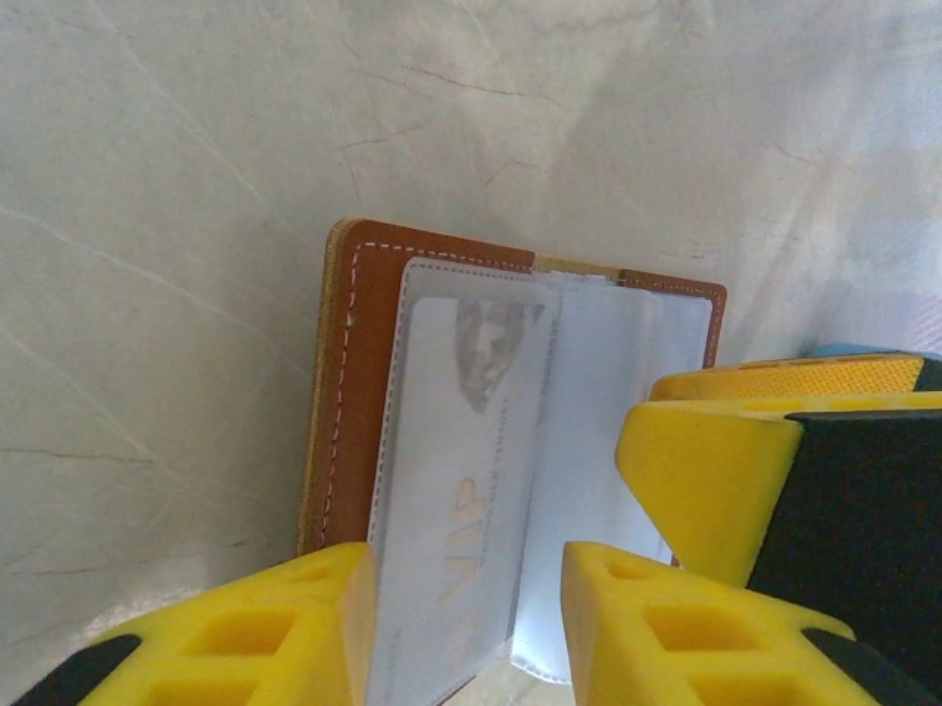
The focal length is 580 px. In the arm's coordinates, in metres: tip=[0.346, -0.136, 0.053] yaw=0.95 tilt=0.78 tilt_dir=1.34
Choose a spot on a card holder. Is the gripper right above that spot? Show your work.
Card holder: pixel (482, 368)
Spot straight below the gripper: (405, 536)
Offset right in the image ≈ 0.020 m
Offset up in the image ≈ 0.029 m
Image right, in the arm's axes = (cos(yaw), sin(yaw)) = (cos(0.95), sin(0.95)) = (0.582, 0.813)
Image up, in the arm's axes = (-sin(yaw), cos(yaw)) = (-0.813, 0.582)
Move = offset right × image right + offset up × image up = 0.020 × (0.582, 0.813) + 0.029 × (-0.813, 0.582) = (-0.012, 0.033) m
New position = tip + move = (0.346, -0.136) + (-0.012, 0.033) = (0.334, -0.103) m
Length of the move = √((-0.012)² + 0.033²) = 0.035 m
Lined up (within 0.02 m)? 0.035 ≥ 0.02, so no
